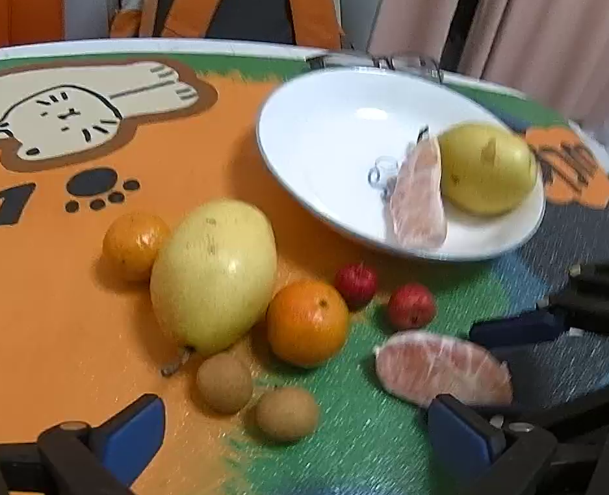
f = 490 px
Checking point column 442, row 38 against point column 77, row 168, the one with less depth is point column 77, row 168.
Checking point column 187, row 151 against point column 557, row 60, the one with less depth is point column 187, row 151.
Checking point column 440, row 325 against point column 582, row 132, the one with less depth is point column 440, row 325.
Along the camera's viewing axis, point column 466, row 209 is 32.1 cm out.
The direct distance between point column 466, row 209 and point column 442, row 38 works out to 144.0 cm.
